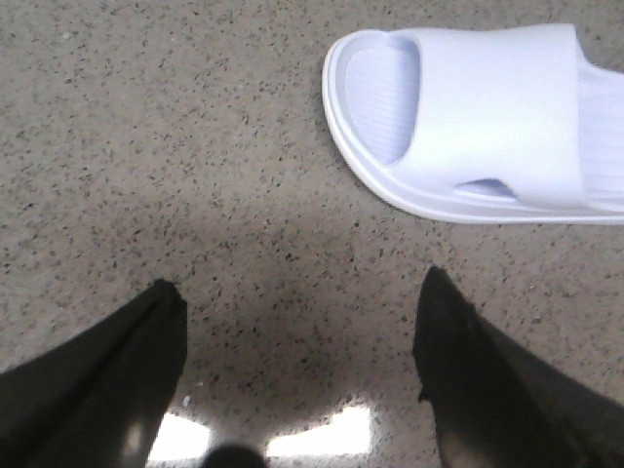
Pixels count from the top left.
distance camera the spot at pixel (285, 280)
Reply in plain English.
The depth of the spot at pixel (285, 280) is 0.247 m.
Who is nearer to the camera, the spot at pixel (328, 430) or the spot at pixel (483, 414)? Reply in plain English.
In the depth comparison of the spot at pixel (328, 430) and the spot at pixel (483, 414), the closer one is the spot at pixel (483, 414).
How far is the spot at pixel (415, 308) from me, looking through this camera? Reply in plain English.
In this image, the depth of the spot at pixel (415, 308) is roughly 0.251 m.
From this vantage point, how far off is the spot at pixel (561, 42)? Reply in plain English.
From where the picture was taken, the spot at pixel (561, 42) is about 0.233 m away.
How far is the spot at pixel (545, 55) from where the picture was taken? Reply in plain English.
From the viewpoint of this photo, the spot at pixel (545, 55) is 0.233 m away.
